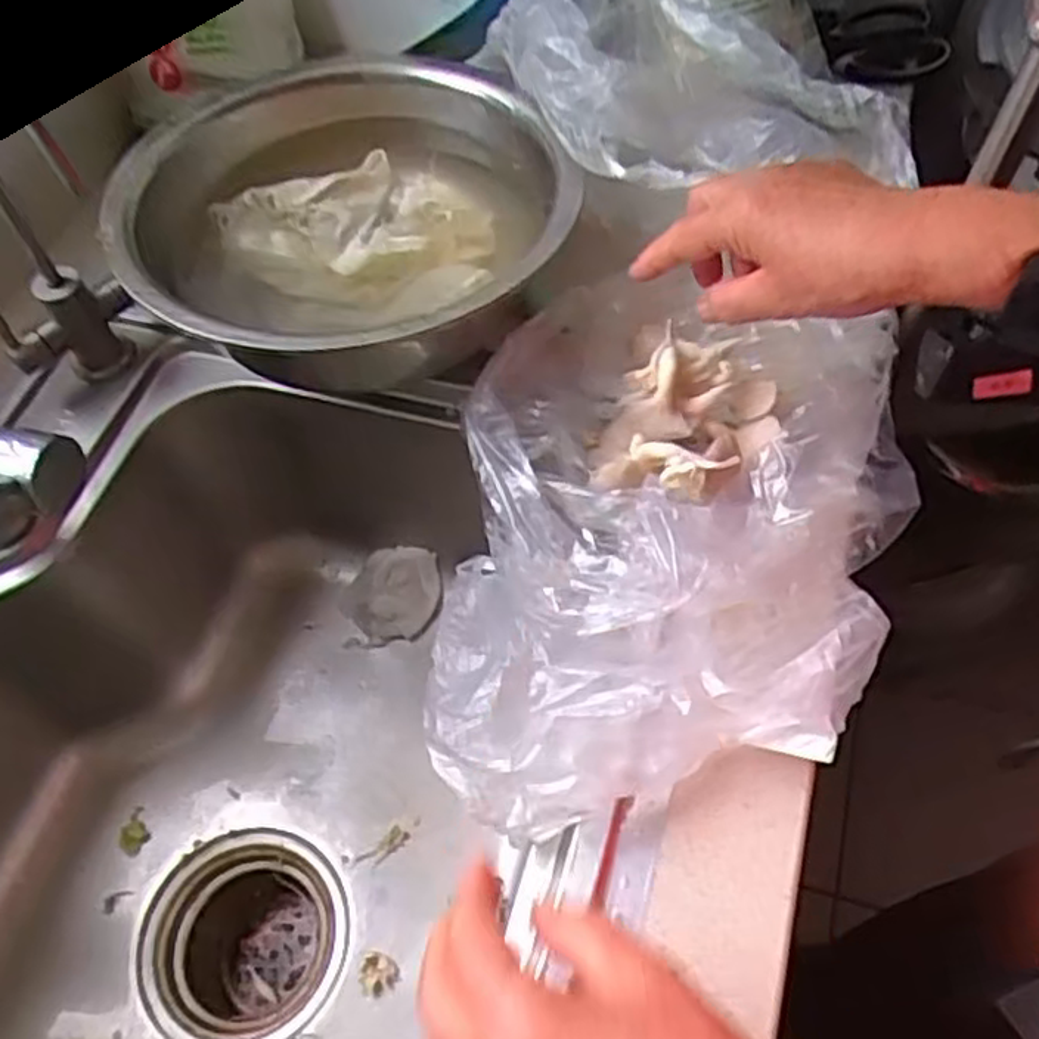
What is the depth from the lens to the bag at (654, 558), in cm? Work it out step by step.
Edge pixels: (665, 274), (661, 794)
Real size across the line of sight ≈ 27.3 cm
Size in the image = √((665 − 661)² + (794 − 274)²) = 520 px
Focal length ≈ 940 px
Distance = focal length × real size ÷ size in the image = 940 × 27.3 ÷ 520 = 49.4 cm
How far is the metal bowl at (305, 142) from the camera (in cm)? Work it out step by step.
Edge pixels: (100, 210), (581, 210)
Real size across the line of sight ≈ 29.4 cm
Size in the image = 581 − 100 = 481 px
Distance = focal length × real size ÷ size in the image = 940 × 29.4 ÷ 481 = 57.5 cm
